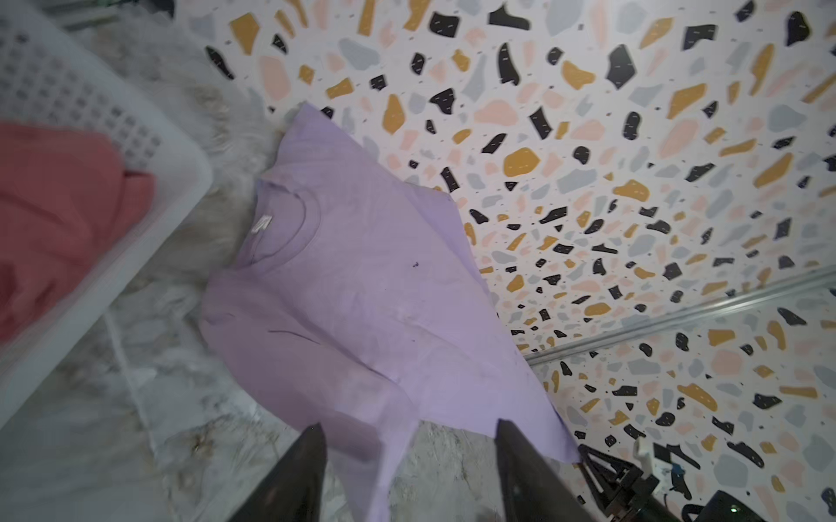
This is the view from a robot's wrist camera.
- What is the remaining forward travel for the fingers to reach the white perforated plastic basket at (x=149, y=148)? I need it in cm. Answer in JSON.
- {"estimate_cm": 23.4}
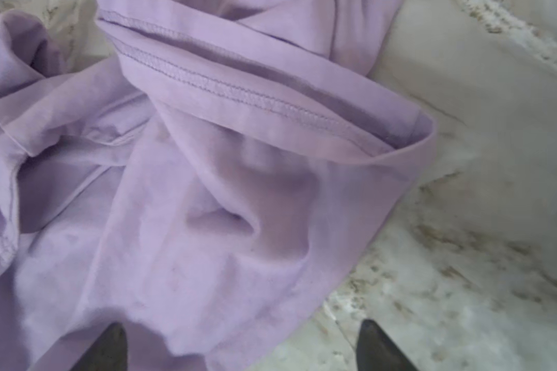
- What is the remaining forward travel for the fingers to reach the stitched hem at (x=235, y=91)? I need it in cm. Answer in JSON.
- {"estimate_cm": 9.0}
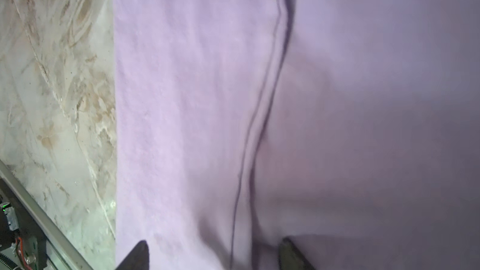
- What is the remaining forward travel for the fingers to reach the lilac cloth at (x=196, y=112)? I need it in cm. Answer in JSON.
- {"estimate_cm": 4.4}
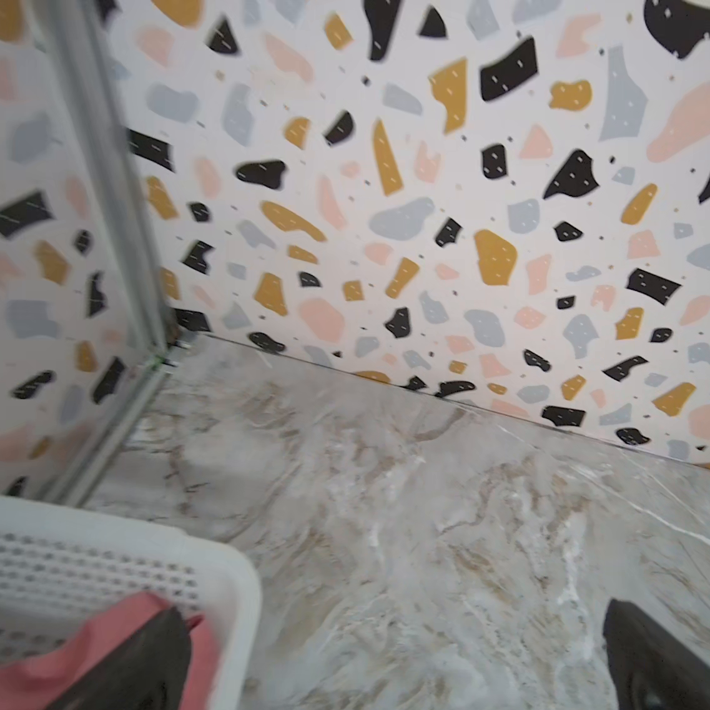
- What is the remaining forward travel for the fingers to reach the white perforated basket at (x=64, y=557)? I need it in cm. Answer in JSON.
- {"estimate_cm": 14.6}
